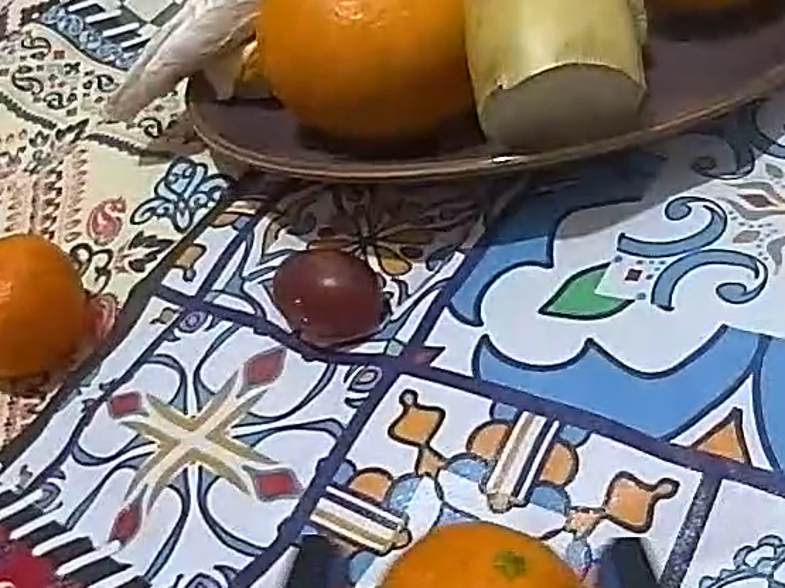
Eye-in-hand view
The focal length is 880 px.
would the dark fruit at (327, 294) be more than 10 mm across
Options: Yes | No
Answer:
Yes
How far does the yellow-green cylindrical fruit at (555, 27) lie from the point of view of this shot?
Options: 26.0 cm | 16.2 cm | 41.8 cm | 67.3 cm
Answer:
16.2 cm
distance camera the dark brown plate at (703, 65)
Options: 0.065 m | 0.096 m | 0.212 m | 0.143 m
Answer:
0.212 m
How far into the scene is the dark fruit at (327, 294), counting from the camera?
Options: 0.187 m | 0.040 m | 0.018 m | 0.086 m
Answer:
0.187 m
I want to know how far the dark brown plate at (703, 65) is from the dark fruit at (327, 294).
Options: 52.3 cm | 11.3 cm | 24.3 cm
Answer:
11.3 cm
